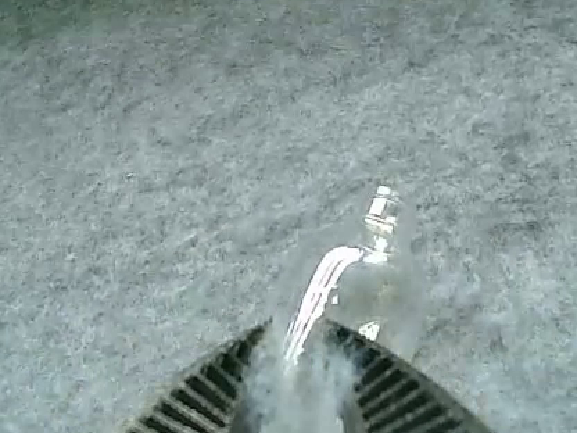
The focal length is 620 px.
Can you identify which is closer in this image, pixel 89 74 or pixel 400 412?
pixel 400 412

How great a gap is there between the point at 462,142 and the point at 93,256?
0.138 metres

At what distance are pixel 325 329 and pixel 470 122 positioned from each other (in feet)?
0.416

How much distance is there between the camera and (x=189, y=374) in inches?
4.55

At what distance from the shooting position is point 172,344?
0.659 feet

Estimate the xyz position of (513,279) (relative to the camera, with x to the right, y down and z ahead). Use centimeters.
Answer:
(7.0, 2.0, 19.1)

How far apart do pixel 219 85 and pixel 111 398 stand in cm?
13.3

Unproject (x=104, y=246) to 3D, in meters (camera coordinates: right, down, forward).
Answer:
(-0.066, 0.011, 0.228)

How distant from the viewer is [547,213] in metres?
0.202

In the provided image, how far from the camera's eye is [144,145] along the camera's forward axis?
0.827 feet

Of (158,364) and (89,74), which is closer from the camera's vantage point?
(158,364)

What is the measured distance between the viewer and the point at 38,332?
0.700 feet

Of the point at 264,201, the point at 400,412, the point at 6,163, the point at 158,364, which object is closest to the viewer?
the point at 400,412

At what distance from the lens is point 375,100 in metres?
0.242

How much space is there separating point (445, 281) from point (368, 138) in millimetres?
65

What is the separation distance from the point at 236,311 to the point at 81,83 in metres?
0.139

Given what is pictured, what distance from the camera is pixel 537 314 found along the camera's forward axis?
0.184 meters

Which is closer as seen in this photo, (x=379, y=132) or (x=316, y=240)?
(x=316, y=240)

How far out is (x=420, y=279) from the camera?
197 mm

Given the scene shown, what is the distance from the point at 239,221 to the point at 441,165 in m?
0.074

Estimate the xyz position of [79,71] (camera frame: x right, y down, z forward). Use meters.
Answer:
(-0.093, -0.064, 0.285)

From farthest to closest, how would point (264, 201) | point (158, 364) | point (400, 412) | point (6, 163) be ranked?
point (6, 163) → point (264, 201) → point (158, 364) → point (400, 412)

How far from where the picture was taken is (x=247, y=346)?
0.125m
